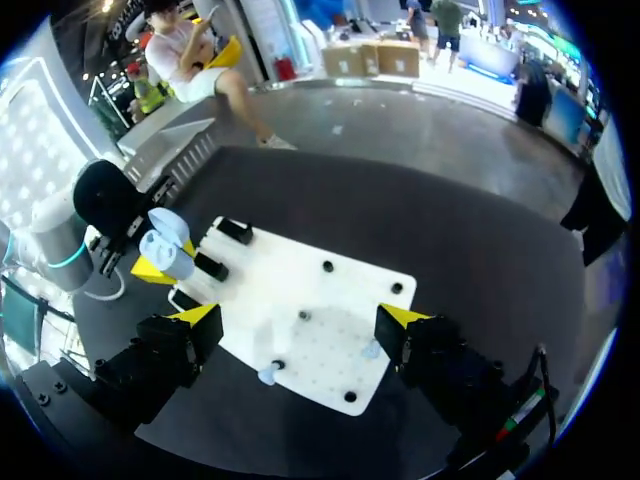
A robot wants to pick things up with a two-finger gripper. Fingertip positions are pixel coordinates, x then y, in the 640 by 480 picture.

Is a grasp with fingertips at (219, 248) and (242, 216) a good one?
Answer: Yes

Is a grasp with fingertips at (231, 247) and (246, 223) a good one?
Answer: Yes

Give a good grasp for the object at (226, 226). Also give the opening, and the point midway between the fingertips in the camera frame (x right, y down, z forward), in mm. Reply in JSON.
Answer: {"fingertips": [[234, 247], [243, 222]], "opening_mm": 39, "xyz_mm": [-94, 2, 282]}

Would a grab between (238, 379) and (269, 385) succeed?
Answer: No

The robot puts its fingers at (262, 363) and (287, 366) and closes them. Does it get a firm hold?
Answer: Yes

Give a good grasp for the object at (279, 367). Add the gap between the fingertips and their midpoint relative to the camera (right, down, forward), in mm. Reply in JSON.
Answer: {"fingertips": [[258, 368], [293, 372]], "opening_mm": 37, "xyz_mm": [-32, 138, 178]}

